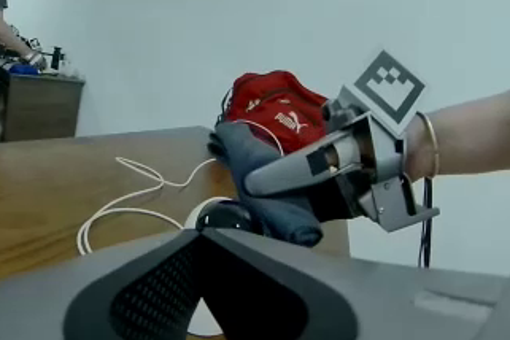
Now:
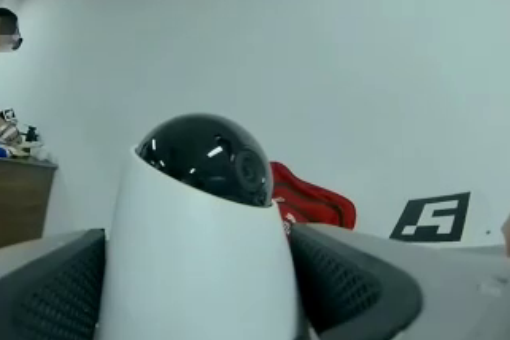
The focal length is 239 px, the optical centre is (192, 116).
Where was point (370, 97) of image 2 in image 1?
[379, 22]
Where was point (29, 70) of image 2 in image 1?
out of view
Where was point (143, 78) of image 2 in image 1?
out of view
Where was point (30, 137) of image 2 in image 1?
[57, 57]
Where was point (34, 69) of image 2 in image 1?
out of view
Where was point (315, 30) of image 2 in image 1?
out of view
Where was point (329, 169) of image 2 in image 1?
[333, 83]
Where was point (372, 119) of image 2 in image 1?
[378, 43]
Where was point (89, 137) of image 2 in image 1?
[114, 52]
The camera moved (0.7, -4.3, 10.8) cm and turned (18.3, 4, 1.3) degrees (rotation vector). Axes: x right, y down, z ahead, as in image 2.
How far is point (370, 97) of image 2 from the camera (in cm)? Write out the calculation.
In image 1: (379, 22)
Lens distortion: too large to triangulate
Depth by eye ≈ 68.3 cm
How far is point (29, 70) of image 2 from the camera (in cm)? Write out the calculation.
In image 1: out of view, so can't triangulate
Depth by eye ≈ 186.9 cm
